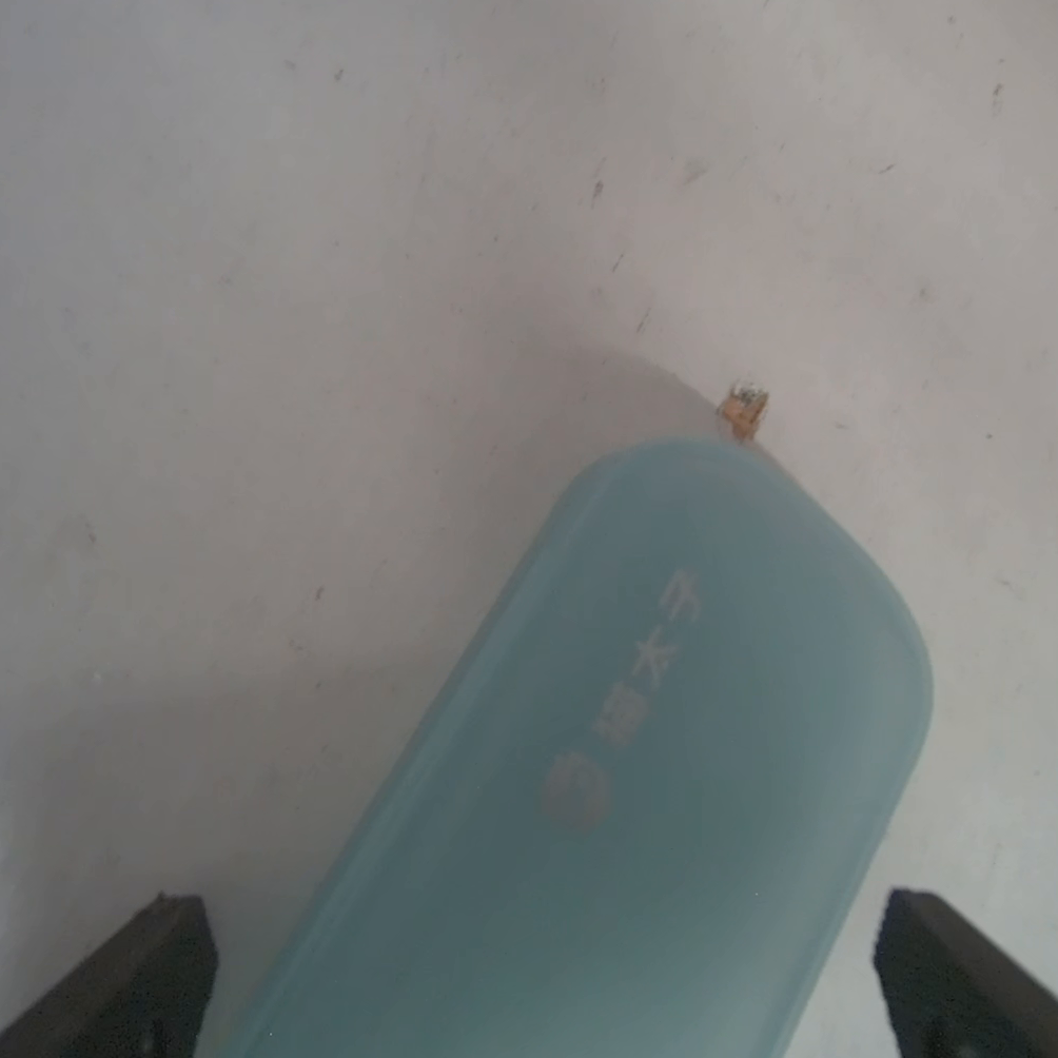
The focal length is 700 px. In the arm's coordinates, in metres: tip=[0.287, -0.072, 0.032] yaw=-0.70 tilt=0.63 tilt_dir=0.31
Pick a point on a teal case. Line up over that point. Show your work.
Teal case: pixel (571, 926)
Going straight down, the gripper lands at: (481, 873)
Offset right in the picture ≈ 0.016 m
Offset up in the picture ≈ -0.009 m
Picture right, in the arm's axes = (cos(yaw), sin(yaw)) = (cos(-0.70), sin(-0.70)) = (0.765, -0.644)
Picture up, in the arm's axes = (-sin(yaw), cos(yaw)) = (0.644, 0.765)
Move = offset right × picture right + offset up × picture up = 0.016 × (0.765, -0.644) + (-0.009) × (0.644, 0.765) = (0.006, -0.017) m
New position = tip + move = (0.287, -0.072) + (0.006, -0.017) = (0.293, -0.089) m
Length of the move = √(0.006² + (-0.017)²) = 0.018 m
Lined up before the move (within 0.02 m)? 0.018 < 0.02, so yes
